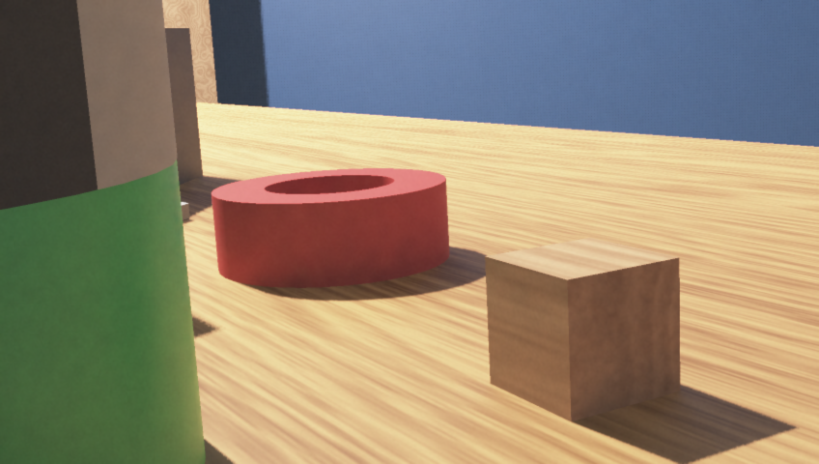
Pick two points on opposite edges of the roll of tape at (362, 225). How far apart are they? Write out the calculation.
Real size ≈ 5.5 cm
Opposite edges: (216, 235), (447, 220)
Apparent size = √((447 − 216)² + (235 − 220)²) = 231 px
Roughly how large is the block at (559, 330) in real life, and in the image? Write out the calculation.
Real size ≈ 2.8 cm
Opposite edges: (488, 333), (679, 325)
Apparent size = √((679 − 488)² + (333 − 325)²) = 191 px
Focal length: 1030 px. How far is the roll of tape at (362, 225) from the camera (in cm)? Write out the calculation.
Depth = focal length × real size / apparent size = 1030 × 5.5 / 231 = 24.5 cm
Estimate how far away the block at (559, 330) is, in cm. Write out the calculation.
Depth = focal length × real size / apparent size = 1030 × 2.8 / 191 = 15.1 cm
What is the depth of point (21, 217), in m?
0.10
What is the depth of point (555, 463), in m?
0.13
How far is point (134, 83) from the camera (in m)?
0.11
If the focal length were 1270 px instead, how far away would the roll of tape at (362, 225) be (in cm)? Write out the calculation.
Depth = focal length × real size / apparent size = 1270 × 5.5 / 231 = 30.2 cm
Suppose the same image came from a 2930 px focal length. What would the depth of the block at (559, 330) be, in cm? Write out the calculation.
Depth = focal length × real size / apparent size = 2930 × 2.8 / 191 = 43.0 cm
